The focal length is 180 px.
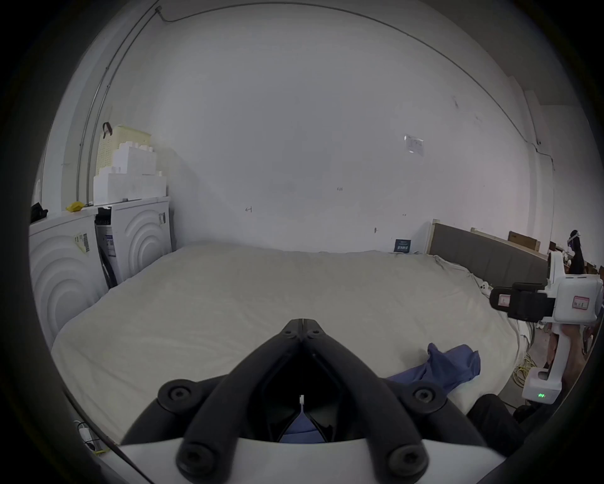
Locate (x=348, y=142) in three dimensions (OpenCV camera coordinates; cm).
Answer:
(34.1, -74.1, 116.1)

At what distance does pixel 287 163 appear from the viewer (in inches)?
45.59

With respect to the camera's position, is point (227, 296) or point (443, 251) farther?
point (443, 251)

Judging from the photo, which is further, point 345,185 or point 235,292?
point 345,185

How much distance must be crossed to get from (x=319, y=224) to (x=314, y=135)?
2.145ft

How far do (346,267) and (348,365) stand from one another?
96.0cm

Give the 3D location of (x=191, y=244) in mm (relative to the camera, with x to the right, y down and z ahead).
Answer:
(-757, 14, 1072)

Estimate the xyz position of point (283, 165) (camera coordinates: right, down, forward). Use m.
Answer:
(-0.131, -0.533, 1.160)

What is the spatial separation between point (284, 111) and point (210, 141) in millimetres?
576

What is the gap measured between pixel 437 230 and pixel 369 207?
2.230ft

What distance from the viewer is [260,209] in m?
1.218

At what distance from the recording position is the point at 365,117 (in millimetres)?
1118

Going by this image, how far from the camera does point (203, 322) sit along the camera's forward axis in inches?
17.22

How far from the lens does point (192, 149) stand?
1.048 m

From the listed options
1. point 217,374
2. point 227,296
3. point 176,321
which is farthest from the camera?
point 227,296

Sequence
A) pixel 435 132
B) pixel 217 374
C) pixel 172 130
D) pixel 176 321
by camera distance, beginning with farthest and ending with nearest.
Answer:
1. pixel 435 132
2. pixel 172 130
3. pixel 176 321
4. pixel 217 374

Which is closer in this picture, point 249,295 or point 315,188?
point 249,295

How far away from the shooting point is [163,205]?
0.948m

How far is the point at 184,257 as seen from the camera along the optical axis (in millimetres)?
844

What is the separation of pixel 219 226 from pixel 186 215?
0.983 ft

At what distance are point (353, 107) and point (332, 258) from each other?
45.82 inches

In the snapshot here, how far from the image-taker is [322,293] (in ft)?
2.237

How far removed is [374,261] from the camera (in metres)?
1.105
